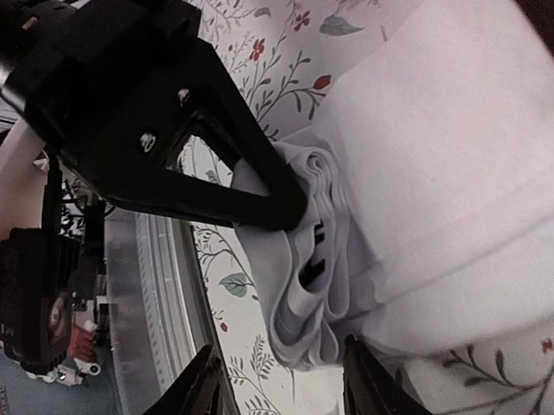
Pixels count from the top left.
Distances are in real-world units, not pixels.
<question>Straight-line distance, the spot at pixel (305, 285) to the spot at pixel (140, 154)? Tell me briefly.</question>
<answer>approx 7.2 centimeters</answer>
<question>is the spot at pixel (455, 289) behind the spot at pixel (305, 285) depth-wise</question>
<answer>nope</answer>
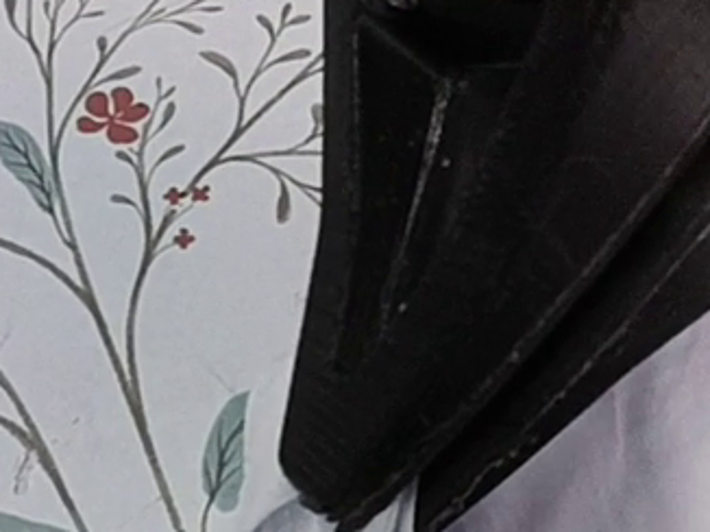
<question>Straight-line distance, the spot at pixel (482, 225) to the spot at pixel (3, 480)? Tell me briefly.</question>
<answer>approx 9.3 centimeters</answer>
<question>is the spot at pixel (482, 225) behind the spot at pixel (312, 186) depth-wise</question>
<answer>nope</answer>
